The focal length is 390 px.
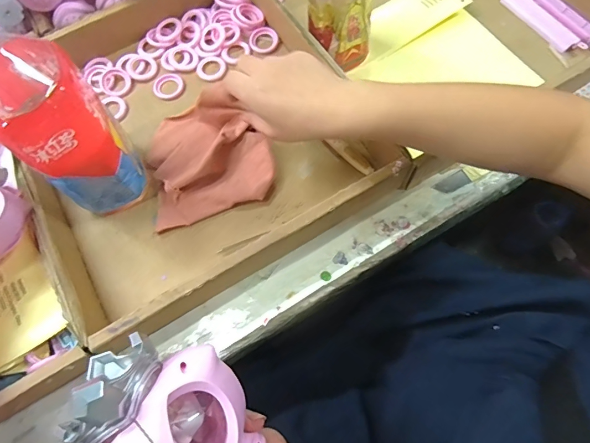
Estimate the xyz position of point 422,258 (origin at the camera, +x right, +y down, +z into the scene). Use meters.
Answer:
(0.157, 0.046, 0.488)

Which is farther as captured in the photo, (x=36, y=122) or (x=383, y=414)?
(x=383, y=414)

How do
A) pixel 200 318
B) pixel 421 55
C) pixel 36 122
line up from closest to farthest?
pixel 36 122
pixel 200 318
pixel 421 55

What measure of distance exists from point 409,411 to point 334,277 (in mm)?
166

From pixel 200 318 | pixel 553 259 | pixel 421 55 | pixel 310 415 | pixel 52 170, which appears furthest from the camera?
pixel 553 259

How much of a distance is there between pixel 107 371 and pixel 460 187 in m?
0.38

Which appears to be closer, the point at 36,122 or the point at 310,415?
the point at 36,122

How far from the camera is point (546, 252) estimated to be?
3.546ft

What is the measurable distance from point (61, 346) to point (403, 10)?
55.6 cm

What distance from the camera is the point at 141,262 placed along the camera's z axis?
416 mm

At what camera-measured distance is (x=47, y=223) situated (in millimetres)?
388

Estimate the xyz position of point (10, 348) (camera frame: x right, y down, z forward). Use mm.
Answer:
(-253, 113, 349)

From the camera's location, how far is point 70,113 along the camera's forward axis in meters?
0.31

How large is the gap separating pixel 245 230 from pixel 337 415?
23.6cm

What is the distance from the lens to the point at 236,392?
0.861ft

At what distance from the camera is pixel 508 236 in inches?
43.77

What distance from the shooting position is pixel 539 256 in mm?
1085

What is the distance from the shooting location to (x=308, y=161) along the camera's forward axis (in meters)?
0.45

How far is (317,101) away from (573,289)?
37.2 cm

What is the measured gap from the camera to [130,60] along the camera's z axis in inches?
20.07

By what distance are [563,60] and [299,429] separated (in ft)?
1.77

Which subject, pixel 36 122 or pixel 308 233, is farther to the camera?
pixel 308 233

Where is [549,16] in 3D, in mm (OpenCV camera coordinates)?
(327, -263, 506)
